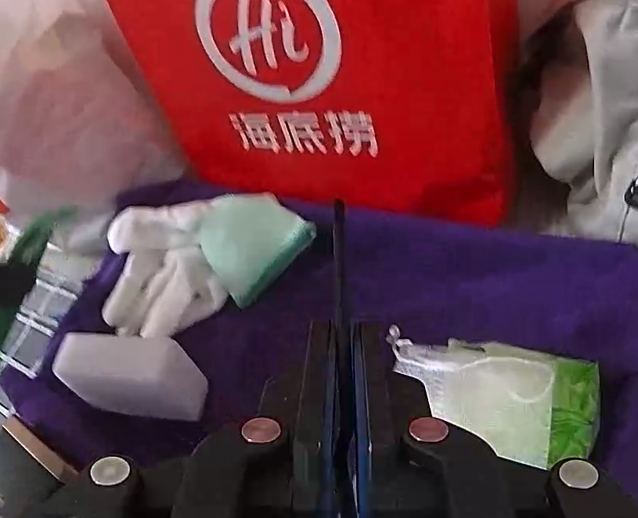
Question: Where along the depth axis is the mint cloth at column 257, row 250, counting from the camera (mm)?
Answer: 307

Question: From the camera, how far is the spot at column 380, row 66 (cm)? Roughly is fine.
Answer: 22

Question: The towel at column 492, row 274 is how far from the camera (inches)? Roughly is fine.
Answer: 10

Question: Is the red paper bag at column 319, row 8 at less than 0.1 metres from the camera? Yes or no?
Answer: no

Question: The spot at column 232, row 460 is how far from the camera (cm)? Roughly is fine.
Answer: 7

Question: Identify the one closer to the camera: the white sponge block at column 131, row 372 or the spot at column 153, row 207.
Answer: white sponge block at column 131, row 372

